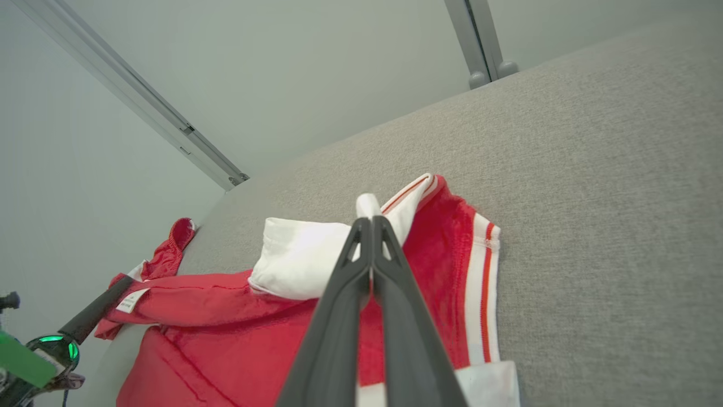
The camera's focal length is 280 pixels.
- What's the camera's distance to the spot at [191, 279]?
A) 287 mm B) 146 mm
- A
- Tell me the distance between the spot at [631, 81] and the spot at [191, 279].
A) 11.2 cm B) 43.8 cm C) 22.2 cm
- B
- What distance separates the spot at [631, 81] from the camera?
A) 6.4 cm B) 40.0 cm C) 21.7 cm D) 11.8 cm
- C
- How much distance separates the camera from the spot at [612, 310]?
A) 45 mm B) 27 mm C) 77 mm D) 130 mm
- D
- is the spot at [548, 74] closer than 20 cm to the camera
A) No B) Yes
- A
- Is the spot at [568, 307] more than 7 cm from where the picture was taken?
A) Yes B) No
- A
